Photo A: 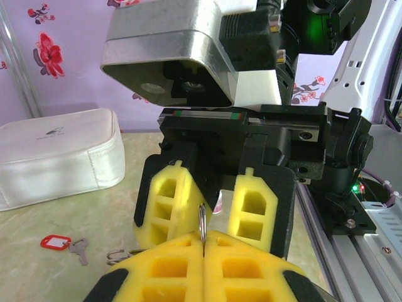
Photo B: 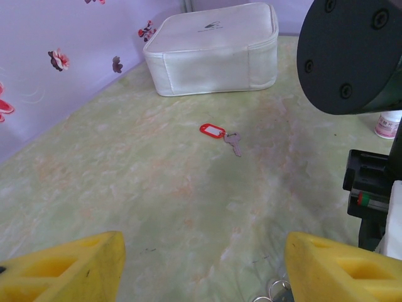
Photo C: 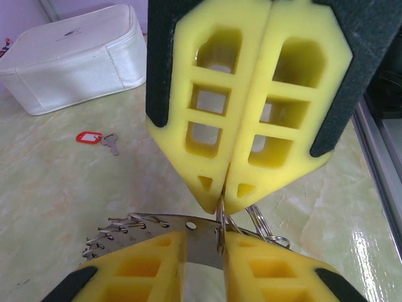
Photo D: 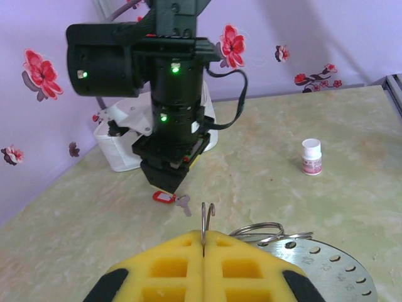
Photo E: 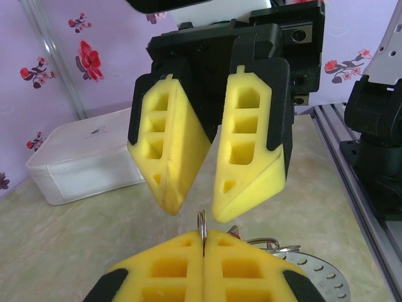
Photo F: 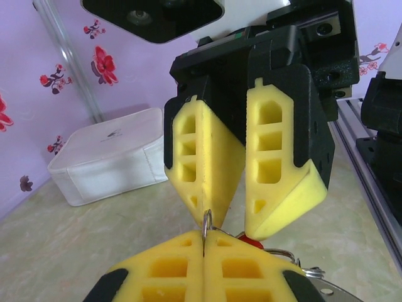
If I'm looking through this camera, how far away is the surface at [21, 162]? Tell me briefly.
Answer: 61.3 cm from the camera.
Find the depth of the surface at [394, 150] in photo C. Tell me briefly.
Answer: 26.8 cm.
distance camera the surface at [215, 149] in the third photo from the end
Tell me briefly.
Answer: About 51.5 cm from the camera.
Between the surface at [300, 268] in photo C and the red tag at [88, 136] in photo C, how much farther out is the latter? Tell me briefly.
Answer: That's about 32.2 cm.
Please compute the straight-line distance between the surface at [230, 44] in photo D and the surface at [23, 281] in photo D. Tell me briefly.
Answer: That's roughly 67.8 cm.
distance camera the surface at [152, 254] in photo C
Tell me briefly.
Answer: 7.2 cm.
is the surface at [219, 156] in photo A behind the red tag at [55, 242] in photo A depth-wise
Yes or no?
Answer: No.
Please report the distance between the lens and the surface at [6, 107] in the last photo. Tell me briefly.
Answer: Depth: 59.0 cm.
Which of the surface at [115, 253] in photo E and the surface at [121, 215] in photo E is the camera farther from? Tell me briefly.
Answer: The surface at [121, 215] in photo E, it's more distant.
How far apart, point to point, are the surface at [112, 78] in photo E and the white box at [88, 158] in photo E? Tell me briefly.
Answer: Around 38.7 cm, point to point.
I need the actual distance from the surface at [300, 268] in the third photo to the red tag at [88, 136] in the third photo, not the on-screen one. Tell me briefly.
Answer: Roughly 38.4 cm in a straight line.
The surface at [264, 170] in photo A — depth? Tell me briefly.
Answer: I'd say 11.0 cm.
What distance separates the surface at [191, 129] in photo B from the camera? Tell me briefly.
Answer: It's roughly 41.9 cm from the lens.
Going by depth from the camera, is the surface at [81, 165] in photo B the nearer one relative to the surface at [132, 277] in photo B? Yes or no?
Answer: No.
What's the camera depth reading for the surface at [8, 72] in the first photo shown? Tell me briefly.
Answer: 68.8 cm or so.
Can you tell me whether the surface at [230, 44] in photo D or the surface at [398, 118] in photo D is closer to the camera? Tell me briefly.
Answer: The closer one is the surface at [398, 118] in photo D.
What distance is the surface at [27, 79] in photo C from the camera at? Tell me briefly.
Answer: About 41.3 cm from the camera.
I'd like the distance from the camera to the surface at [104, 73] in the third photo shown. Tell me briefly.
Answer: Its depth is about 43.4 cm.
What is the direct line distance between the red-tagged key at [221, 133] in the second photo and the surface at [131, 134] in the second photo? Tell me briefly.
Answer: I get 16.3 cm.
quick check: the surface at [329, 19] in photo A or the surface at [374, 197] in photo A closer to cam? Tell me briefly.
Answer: The closer one is the surface at [329, 19] in photo A.
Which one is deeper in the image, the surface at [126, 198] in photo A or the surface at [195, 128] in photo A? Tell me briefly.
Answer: Farther: the surface at [126, 198] in photo A
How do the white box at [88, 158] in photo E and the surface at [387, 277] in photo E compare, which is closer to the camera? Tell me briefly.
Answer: The surface at [387, 277] in photo E.
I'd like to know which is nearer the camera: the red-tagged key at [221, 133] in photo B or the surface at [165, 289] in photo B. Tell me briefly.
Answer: The surface at [165, 289] in photo B is closest.
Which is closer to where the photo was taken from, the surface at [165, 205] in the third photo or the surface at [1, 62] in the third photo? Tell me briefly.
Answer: Closer: the surface at [165, 205] in the third photo
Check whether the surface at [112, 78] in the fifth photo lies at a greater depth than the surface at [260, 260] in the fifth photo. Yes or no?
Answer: Yes.
